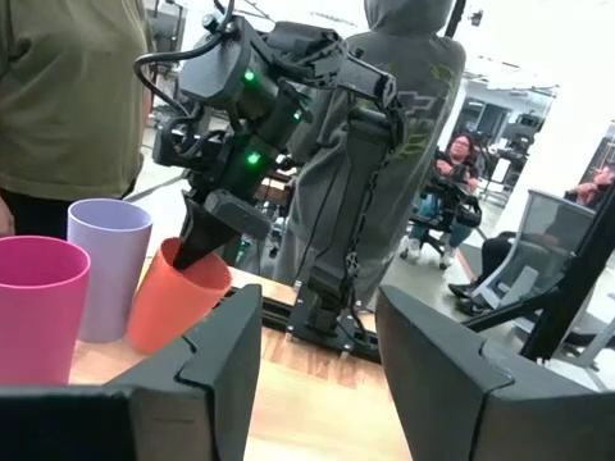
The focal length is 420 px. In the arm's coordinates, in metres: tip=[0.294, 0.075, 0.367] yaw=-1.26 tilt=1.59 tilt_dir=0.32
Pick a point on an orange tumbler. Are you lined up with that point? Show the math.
Orange tumbler: pixel (173, 297)
Going straight down, the gripper lands: below the image
Gap right in the image ≈ -0.084 m
Gap up in the image ≈ 0.237 m
Image right, in the arm's axes = (cos(yaw), sin(yaw)) = (cos(-1.26), sin(-1.26)) = (0.306, -0.952)
Image up, in the arm's axes = (-sin(yaw), cos(yaw)) = (0.952, 0.306)
Move = gap right × image right + gap up × image up = -0.084 × (0.306, -0.952) + 0.237 × (0.952, 0.306) = (0.200, 0.152) m
Goal = tip + move = (0.294, 0.075) + (0.200, 0.152) = (0.494, 0.227) m
Length of the move = √(0.200² + 0.152²) = 0.251 m
Lined up (within 0.02 m)? 0.251 ≥ 0.02, so no
